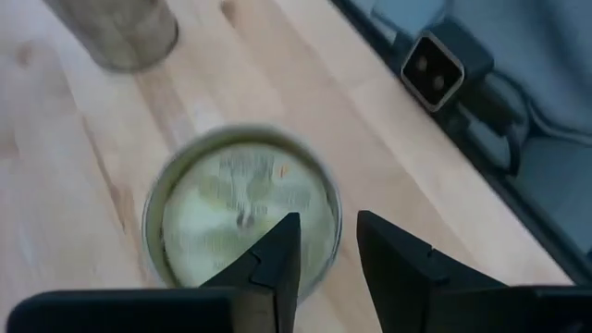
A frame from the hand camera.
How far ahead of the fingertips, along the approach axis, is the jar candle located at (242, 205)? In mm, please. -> 17
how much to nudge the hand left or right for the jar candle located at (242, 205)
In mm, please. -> left: 34
